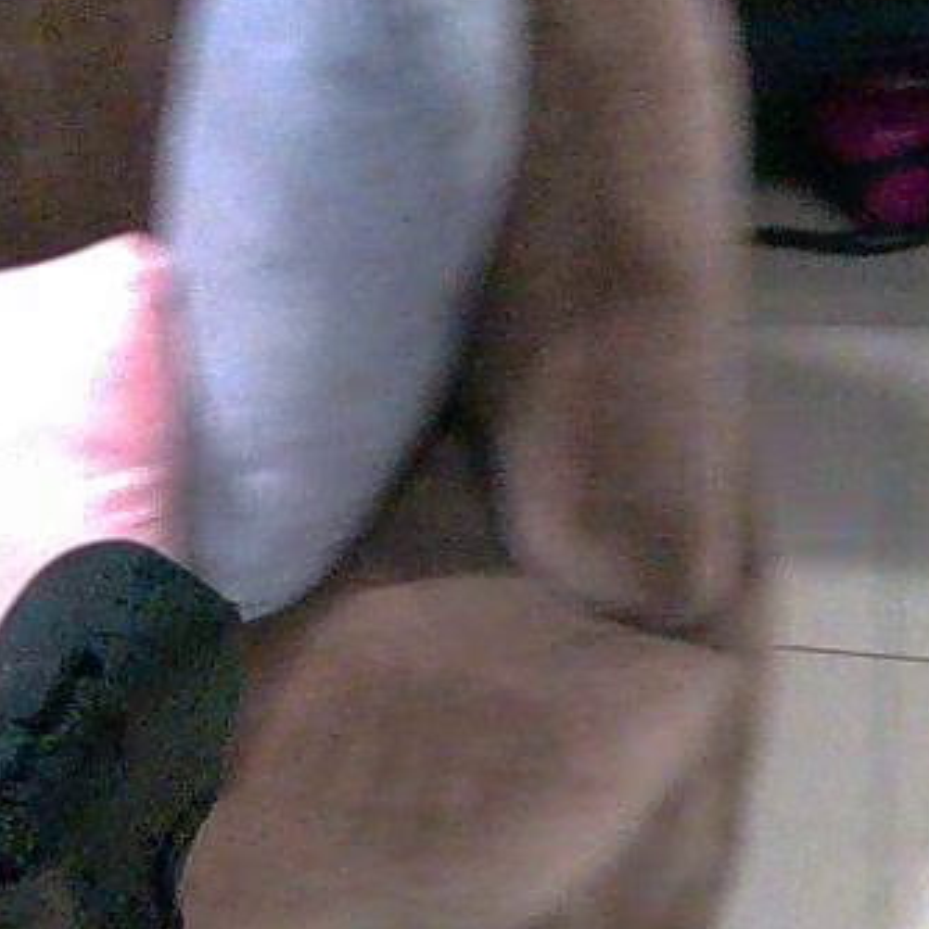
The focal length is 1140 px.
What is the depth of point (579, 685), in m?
0.58
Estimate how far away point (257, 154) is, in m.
0.47
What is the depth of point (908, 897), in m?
0.85
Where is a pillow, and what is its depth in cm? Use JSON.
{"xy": [351, 45], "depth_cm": 42.9}
